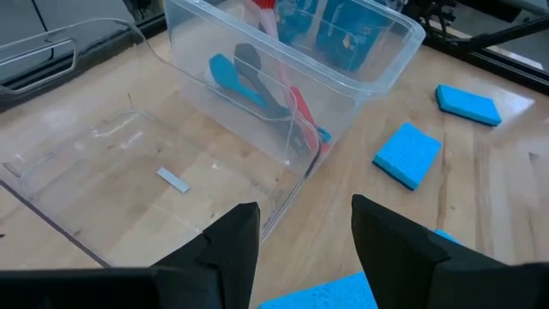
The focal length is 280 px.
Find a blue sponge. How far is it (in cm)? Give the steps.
Position in the image: (473, 106)
Edges: (436, 95), (499, 115)
Apparent span = √((499 − 436)² + (115 − 95)²) = 66 px
Actual span ≈ 11.0 cm
Distance from the camera = focal length × actual span ÷ apparent span = 280 × 11.0 ÷ 66 = 46.7 cm
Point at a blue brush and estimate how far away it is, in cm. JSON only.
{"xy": [224, 71], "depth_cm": 28.1}
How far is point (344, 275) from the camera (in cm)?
26.3
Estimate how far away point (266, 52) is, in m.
0.221
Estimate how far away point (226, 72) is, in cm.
28.1
